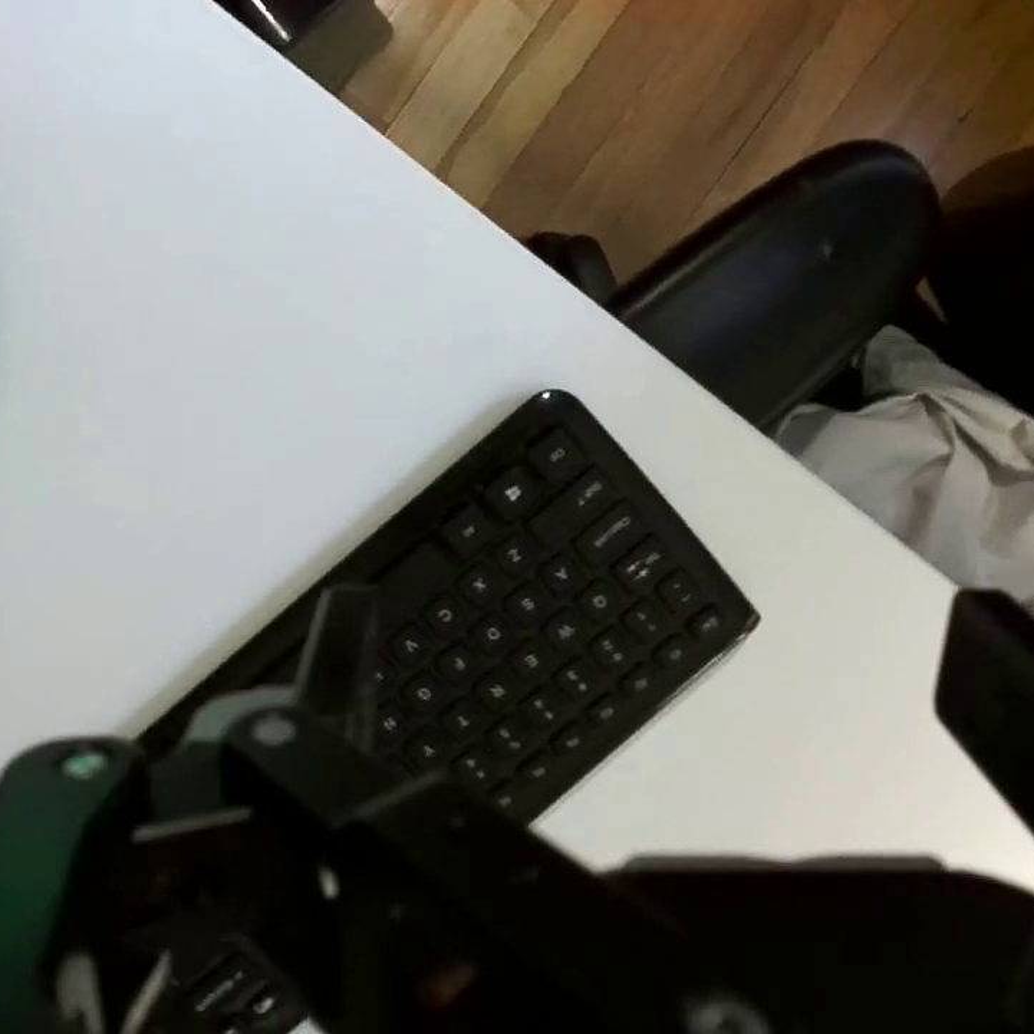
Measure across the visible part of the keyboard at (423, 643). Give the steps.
True span ≈ 13.6 cm
Edges: (347, 557), (557, 797)
Span in the image = √((557 - 347)² + (797 - 557)²) = 319 px
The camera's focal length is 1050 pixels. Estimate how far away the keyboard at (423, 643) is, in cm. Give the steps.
Depth = focal length · true span / span in the image = 1050 · 13.6 / 319 = 44.8 cm
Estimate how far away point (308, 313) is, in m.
0.42
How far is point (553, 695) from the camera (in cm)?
44.3
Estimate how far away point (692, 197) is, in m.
1.20
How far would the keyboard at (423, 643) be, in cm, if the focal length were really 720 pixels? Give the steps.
Depth = focal length · true span / span in the image = 720 · 13.6 / 319 = 30.7 cm
